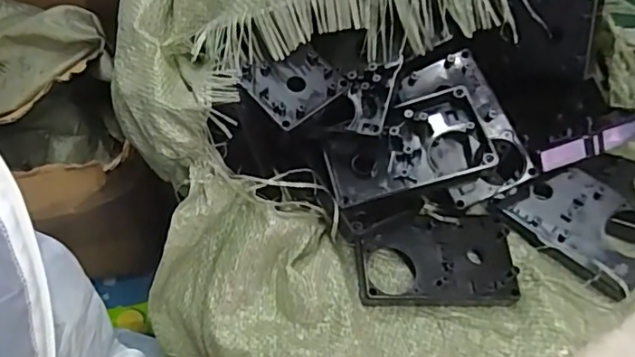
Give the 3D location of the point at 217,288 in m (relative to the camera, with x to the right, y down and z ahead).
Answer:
(-0.066, 0.071, 0.368)

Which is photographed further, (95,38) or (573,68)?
(95,38)

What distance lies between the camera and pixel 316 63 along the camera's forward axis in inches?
15.05

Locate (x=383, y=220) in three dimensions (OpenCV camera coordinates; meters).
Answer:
(0.041, 0.027, 0.376)

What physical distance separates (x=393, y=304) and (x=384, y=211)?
2.47 inches

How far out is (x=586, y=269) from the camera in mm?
408

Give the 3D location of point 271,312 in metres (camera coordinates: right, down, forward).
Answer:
(-0.031, 0.088, 0.379)

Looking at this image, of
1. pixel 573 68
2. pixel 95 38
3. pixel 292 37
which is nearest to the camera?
pixel 292 37

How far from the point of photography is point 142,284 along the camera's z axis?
1108 mm

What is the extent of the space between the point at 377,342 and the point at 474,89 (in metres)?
0.19

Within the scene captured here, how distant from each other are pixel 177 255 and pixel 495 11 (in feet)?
0.90

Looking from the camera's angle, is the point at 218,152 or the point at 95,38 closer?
the point at 218,152

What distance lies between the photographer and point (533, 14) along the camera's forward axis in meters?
0.41

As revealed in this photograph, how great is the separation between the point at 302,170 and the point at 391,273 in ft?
0.31

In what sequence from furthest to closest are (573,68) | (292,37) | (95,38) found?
(95,38), (573,68), (292,37)

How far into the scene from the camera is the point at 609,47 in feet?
1.54

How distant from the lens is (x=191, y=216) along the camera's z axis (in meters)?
0.36

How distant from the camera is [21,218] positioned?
0.894ft

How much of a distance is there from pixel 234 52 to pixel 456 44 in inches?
6.32

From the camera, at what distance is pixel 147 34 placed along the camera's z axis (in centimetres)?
37.1

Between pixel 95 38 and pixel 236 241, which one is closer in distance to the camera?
pixel 236 241

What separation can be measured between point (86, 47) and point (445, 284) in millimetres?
885

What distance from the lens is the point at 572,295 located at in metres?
0.40
